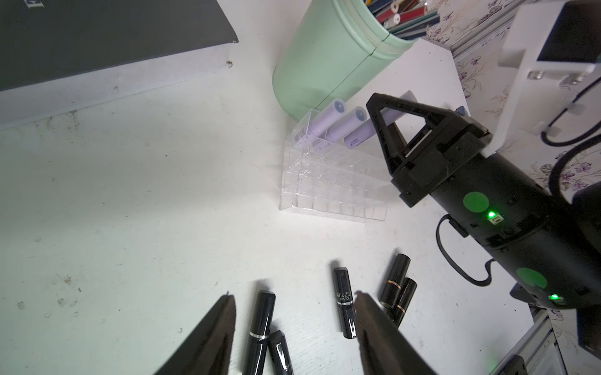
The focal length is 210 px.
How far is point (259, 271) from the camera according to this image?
23.8 cm

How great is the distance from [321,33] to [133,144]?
0.209 metres

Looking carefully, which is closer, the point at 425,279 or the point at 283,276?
the point at 283,276

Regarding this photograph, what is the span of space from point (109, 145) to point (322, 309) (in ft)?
0.931

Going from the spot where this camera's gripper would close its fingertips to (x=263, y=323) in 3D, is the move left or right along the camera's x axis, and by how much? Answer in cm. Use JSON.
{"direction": "left", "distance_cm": 3.3}

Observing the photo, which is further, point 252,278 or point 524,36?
point 252,278

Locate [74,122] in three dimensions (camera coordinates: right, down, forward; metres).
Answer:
(-0.200, -0.052, 0.190)

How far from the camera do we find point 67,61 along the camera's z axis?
165 mm

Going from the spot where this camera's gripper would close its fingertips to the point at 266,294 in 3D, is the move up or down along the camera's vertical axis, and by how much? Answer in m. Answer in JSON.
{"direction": "down", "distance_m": 0.057}

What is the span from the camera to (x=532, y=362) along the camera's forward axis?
1.527ft

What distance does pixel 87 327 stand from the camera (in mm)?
168

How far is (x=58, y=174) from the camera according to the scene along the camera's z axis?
17.8cm

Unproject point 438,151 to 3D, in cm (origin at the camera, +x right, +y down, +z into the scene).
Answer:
(10.1, -2.2, 15.0)

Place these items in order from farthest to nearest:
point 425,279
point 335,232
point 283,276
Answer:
point 425,279 > point 335,232 > point 283,276

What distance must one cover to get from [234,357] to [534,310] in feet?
2.557

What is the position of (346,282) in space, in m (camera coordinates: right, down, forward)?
(0.063, 0.115, 0.267)

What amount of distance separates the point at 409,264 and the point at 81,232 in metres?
0.394

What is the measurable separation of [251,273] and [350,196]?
17.4cm

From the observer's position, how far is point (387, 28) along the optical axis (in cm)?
17.2

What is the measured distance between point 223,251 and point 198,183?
0.241 feet

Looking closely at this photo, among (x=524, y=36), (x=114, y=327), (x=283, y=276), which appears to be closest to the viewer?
(x=524, y=36)

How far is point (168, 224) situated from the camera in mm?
207

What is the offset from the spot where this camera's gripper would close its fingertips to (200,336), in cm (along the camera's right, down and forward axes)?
(-3.1, -0.4, -2.7)

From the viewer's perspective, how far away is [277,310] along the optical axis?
0.783 ft

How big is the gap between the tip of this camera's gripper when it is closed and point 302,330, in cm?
18.7

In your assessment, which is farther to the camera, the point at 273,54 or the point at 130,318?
the point at 273,54

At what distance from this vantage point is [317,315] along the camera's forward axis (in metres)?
0.259
